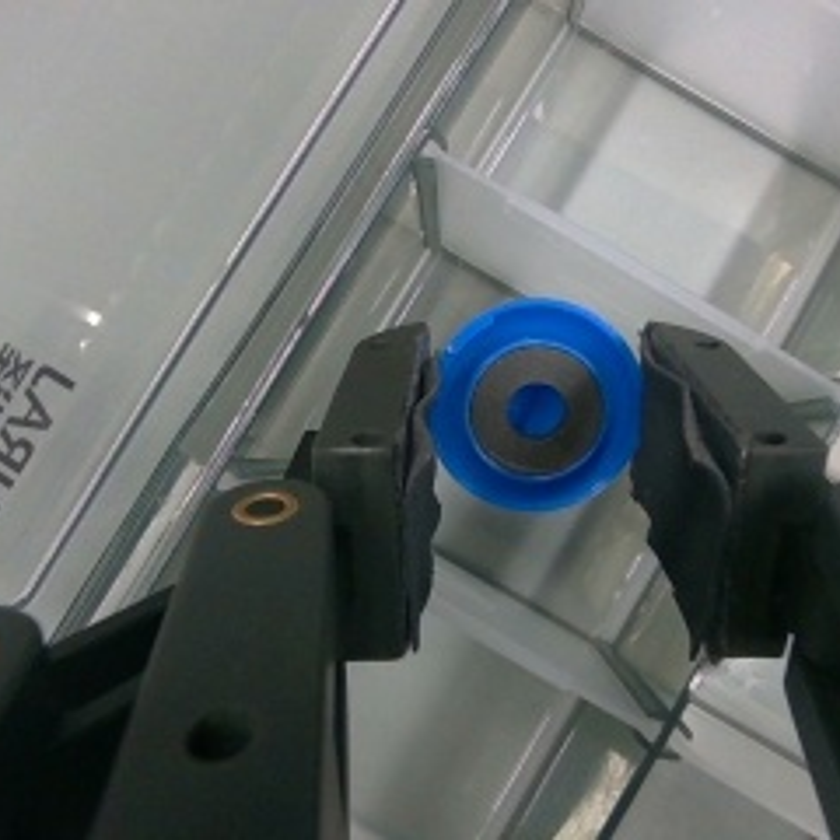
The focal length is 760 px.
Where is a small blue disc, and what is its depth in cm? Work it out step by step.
Position in the image: (533, 418)
Opposite edges: (535, 299), (535, 509)
Span in the image = 509 - 299 = 210 px
Real span ≈ 2.6 cm
Distance = focal length * real span / span in the image = 760 * 2.6 / 210 = 9.4 cm
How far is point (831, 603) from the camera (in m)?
0.068
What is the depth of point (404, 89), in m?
0.132
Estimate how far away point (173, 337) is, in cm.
12.8
